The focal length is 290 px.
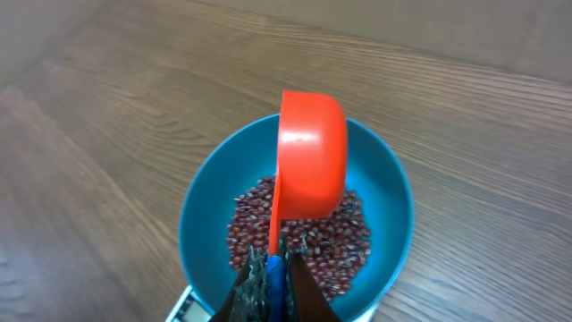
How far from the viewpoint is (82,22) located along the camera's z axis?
73.4 cm

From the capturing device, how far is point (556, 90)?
0.306 meters

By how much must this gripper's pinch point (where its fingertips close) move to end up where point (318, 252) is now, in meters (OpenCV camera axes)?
(0.028, 0.039, 0.136)

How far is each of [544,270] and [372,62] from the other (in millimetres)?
293

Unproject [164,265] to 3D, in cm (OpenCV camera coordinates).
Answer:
(-13.2, 11.7, 31.9)

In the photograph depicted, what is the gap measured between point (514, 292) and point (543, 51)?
246 mm

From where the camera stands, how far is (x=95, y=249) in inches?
14.05

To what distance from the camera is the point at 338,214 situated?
0.247m

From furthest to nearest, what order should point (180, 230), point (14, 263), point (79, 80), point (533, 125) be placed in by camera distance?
point (79, 80)
point (14, 263)
point (533, 125)
point (180, 230)

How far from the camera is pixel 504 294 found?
22.8 cm

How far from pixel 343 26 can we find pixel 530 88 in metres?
0.251

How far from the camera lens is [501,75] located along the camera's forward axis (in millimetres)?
332

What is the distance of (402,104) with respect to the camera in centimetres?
34.9

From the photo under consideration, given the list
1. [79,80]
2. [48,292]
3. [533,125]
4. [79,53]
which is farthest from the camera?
[79,53]

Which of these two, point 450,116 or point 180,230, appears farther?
point 450,116

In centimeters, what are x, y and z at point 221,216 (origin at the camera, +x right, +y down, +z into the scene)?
(-5.6, 5.1, 26.1)

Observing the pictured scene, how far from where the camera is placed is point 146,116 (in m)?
0.468

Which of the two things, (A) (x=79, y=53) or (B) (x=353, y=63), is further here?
(A) (x=79, y=53)

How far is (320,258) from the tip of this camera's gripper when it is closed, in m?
0.144

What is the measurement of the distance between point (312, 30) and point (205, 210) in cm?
35.7

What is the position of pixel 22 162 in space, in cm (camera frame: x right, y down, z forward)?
(-44.9, 0.4, 49.4)

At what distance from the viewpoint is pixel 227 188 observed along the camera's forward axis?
26.7cm

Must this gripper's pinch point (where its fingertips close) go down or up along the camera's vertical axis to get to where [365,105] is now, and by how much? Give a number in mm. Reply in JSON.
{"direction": "up", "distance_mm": 102}

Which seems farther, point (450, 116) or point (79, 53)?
point (79, 53)

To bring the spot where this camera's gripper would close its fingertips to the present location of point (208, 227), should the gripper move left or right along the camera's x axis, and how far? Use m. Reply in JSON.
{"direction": "left", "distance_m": 0.064}

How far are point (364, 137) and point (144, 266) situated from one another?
0.914 ft

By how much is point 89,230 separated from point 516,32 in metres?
0.551
